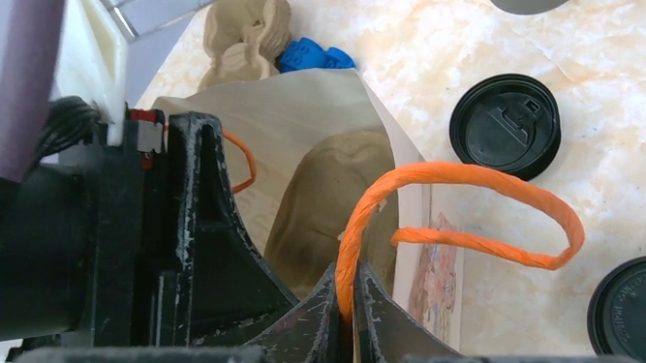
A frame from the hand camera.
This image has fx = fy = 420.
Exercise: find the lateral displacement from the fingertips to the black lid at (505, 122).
Right by 5.2 in.

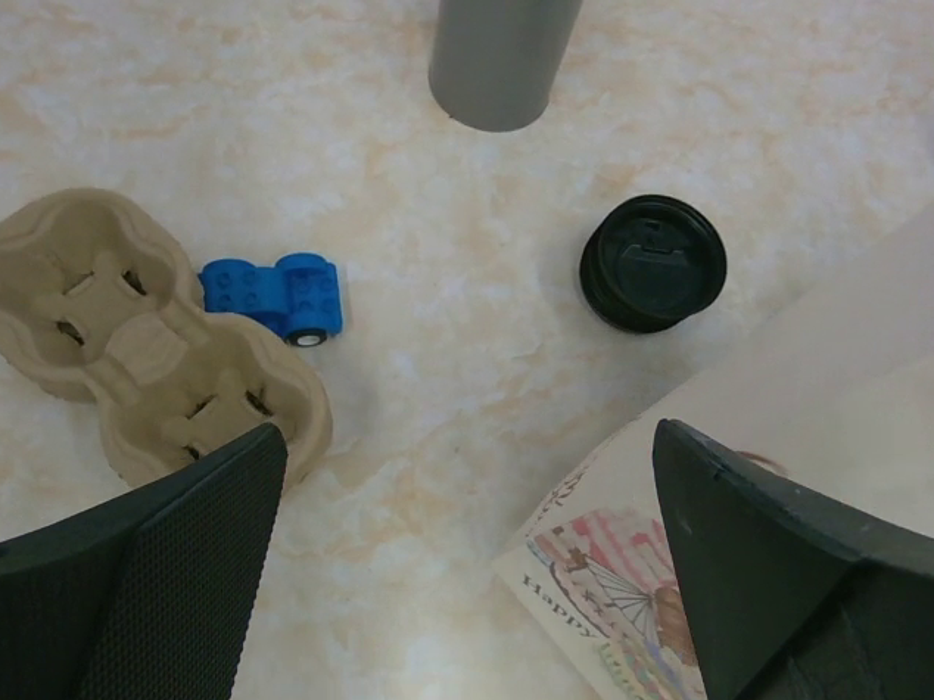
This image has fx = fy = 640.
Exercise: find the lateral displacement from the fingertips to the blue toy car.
Left by 4.8 in.

